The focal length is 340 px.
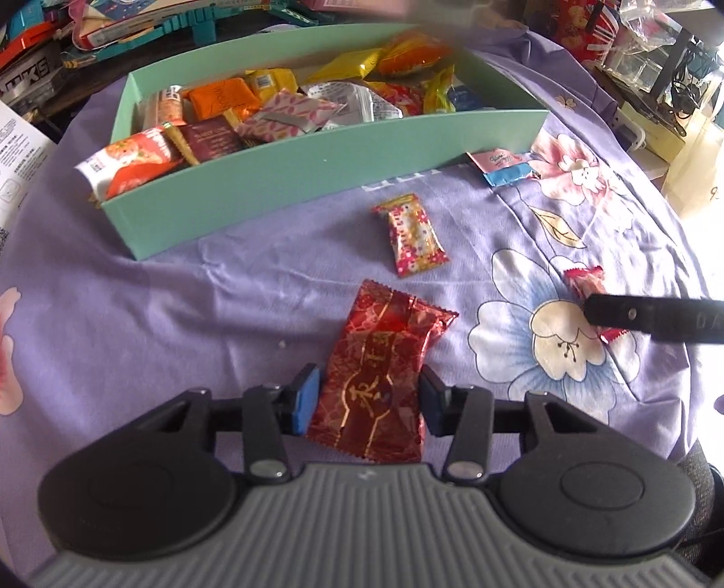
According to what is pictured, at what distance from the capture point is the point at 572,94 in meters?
0.424

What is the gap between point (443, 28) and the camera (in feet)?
1.723

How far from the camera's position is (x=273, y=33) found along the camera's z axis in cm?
29.7

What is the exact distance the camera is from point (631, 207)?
29.3 cm

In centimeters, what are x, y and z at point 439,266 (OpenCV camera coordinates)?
(4.9, -1.7, 22.0)

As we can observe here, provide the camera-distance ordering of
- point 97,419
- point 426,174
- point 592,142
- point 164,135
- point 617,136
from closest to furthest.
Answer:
point 97,419 → point 164,135 → point 426,174 → point 592,142 → point 617,136

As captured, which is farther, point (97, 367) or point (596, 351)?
point (596, 351)

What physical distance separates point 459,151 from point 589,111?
38.0cm

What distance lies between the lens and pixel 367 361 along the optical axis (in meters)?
0.149

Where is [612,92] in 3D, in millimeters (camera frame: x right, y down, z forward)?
(534, -431, 482)

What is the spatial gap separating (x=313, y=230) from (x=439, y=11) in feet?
2.086

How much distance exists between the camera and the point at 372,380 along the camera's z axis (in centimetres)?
14.3

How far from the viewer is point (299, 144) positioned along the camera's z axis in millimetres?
192

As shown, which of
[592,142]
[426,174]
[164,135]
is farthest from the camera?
[592,142]

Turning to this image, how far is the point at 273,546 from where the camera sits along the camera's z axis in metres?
0.040

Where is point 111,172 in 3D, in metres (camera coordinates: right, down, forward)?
(-0.155, -0.072, 0.152)

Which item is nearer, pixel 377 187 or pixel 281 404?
pixel 281 404

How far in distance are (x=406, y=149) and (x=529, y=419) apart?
0.701 feet

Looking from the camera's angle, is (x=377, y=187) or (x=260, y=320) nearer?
(x=260, y=320)

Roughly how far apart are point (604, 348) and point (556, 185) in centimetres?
17.4

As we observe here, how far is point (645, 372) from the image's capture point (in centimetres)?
19.1

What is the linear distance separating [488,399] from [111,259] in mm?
248

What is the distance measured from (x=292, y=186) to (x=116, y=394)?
177mm
